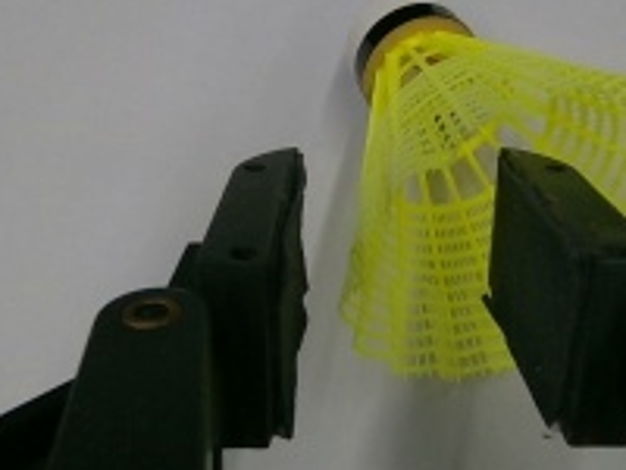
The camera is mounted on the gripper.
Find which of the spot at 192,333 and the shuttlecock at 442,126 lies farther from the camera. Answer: the shuttlecock at 442,126
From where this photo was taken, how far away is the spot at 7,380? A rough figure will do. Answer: 16 cm
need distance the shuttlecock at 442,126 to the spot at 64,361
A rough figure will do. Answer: 10 cm
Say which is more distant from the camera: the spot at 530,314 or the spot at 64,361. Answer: the spot at 64,361
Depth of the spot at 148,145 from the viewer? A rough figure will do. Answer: 17 cm
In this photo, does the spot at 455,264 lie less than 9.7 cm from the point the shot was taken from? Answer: no
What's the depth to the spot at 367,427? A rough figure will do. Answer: 13 cm
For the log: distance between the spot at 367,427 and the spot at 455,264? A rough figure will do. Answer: 4 cm
